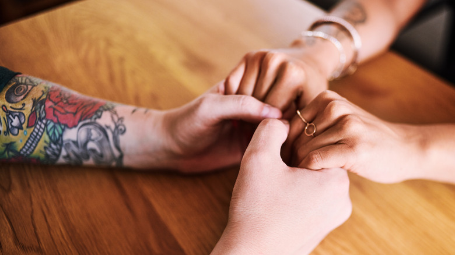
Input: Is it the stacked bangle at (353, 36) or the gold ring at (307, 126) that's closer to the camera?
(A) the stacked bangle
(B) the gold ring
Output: B
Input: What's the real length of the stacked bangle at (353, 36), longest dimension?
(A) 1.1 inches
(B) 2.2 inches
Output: B
